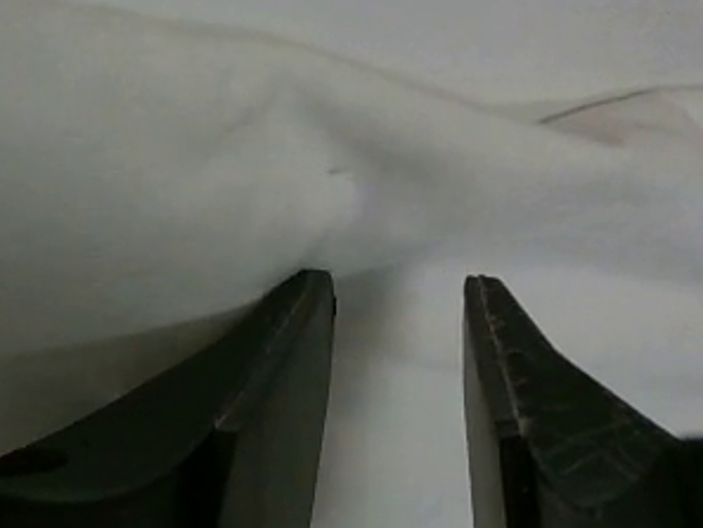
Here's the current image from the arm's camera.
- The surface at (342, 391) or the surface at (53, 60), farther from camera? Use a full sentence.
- Between the surface at (342, 391) and the surface at (53, 60), the object deeper in the scene is the surface at (342, 391).
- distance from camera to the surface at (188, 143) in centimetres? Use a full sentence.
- The z-distance from the camera to the surface at (188, 143) is 12.9 cm.
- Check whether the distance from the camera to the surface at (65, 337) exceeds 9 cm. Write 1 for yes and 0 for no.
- 1
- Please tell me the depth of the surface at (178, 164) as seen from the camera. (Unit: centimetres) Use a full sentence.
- In camera coordinates, the surface at (178, 164) has a depth of 13.0 cm.
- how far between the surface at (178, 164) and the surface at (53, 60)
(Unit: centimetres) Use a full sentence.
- Going straight from the surface at (178, 164) to the surface at (53, 60) covers 2.3 cm.
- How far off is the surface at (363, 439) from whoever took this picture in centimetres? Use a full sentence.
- The distance from the camera to the surface at (363, 439) is 17.7 cm.
